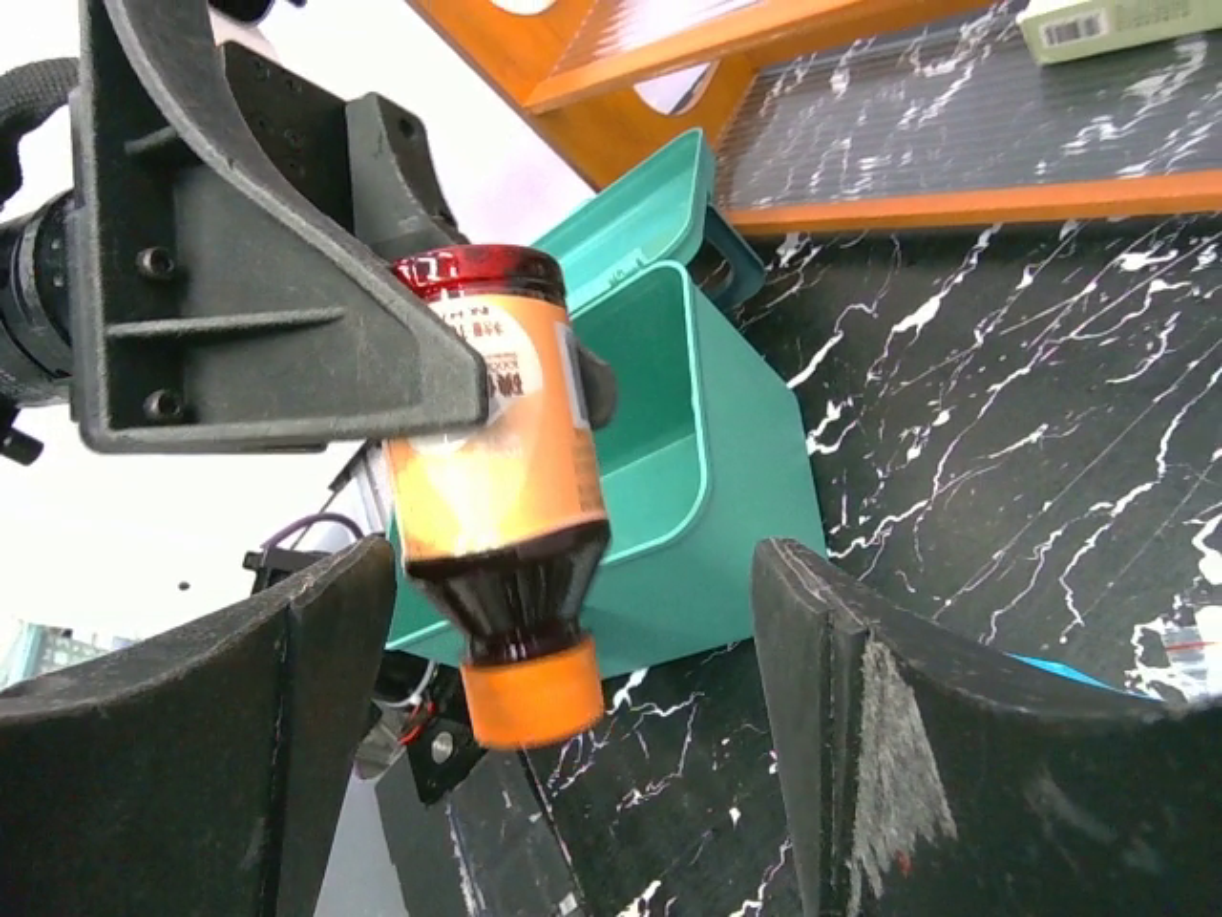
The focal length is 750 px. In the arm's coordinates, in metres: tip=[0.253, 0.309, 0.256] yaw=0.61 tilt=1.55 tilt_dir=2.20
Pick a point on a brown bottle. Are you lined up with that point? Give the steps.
Brown bottle: pixel (499, 501)
Where the gripper would land if lowered straight down: (571, 550)
Offset right in the picture ≈ -0.003 m
Offset up in the picture ≈ 0.005 m
Picture right, in the arm's axes = (cos(yaw), sin(yaw)) = (cos(0.61), sin(0.61)) = (0.820, 0.573)
Picture up, in the arm's axes = (-sin(yaw), cos(yaw)) = (-0.573, 0.820)
Move = offset right × picture right + offset up × picture up = -0.003 × (0.820, 0.573) + 0.005 × (-0.573, 0.820) = (-0.005, 0.002) m
New position = tip + move = (0.253, 0.309) + (-0.005, 0.002) = (0.248, 0.311) m
Distance to move = √((-0.005)² + 0.002²) = 0.005 m
Lined up (within 0.02 m)? 0.005 < 0.02, so yes
